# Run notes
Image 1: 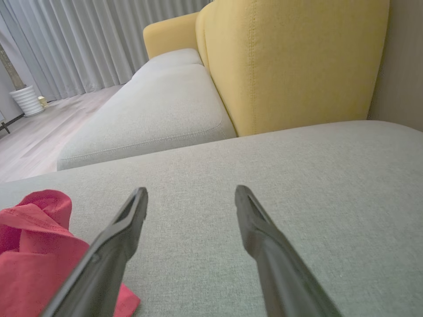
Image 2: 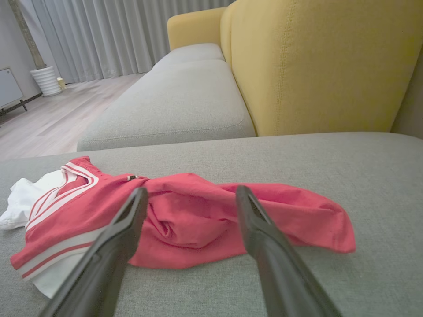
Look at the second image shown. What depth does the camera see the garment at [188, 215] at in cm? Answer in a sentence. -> The garment at [188, 215] appears at a camera distance of 21 cm.
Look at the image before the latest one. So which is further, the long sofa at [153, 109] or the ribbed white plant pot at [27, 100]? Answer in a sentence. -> Of the pair the long sofa at [153, 109] and the ribbed white plant pot at [27, 100], the one farther out is the ribbed white plant pot.
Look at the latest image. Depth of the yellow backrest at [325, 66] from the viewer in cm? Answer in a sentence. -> The depth at the yellow backrest at [325, 66] is 49 cm.
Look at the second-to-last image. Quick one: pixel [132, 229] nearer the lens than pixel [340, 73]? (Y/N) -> Y
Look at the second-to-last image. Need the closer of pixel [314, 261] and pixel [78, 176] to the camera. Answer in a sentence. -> Between pixel [78, 176] and pixel [314, 261], the nearer to the camera turns out to be pixel [314, 261].
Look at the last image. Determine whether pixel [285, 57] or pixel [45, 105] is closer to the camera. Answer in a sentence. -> For pixel [285, 57] versus pixel [45, 105], closer to the camera is pixel [285, 57].
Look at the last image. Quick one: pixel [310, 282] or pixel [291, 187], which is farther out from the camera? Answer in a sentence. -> Of the pair pixel [291, 187] and pixel [310, 282], the one farther out is pixel [291, 187].
